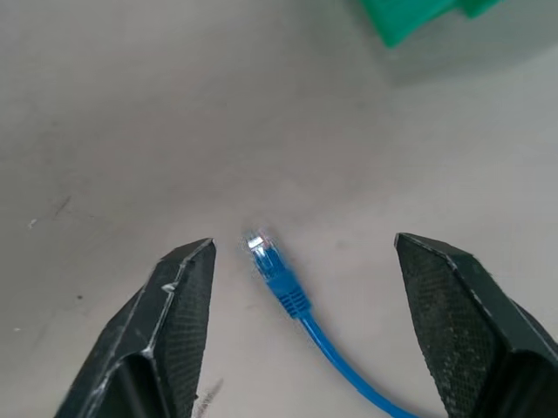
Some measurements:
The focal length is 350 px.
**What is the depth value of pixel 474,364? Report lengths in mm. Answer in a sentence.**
The distance between the lens and pixel 474,364 is 65 millimetres.

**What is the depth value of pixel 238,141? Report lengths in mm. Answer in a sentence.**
The distance between the lens and pixel 238,141 is 151 millimetres.

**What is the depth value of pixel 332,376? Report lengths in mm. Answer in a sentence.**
The distance between the lens and pixel 332,376 is 142 millimetres.

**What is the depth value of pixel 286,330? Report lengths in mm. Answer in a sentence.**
The distance between the lens and pixel 286,330 is 143 millimetres.

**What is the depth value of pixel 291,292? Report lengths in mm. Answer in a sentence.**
The distance between the lens and pixel 291,292 is 139 millimetres.

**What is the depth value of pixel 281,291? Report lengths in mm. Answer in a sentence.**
The distance between the lens and pixel 281,291 is 138 millimetres.

